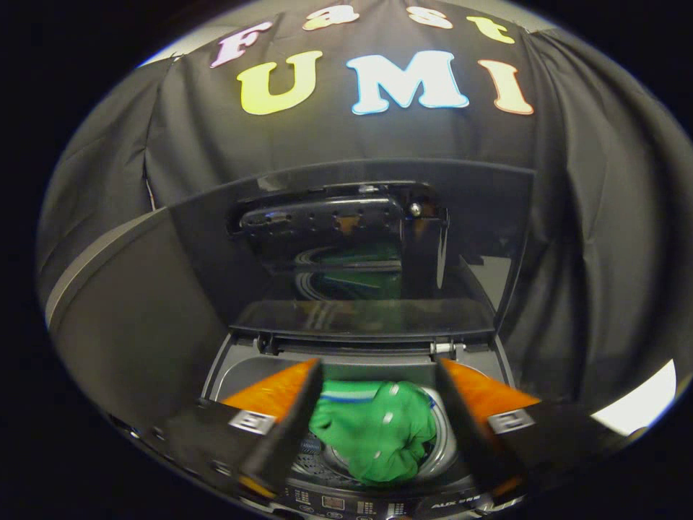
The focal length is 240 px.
Find the distance between the spot at <330, 178> and the camera. Measure in cm. 18
How far away from the viewer does the spot at <416, 115> sit? Measure in cm. 55
How far is the spot at <551, 144> from where the picture was taken? Measure in cm. 48
Which is closer to the camera if you compare the spot at <254, 124> and the spot at <352, 166>? spot at <352, 166>
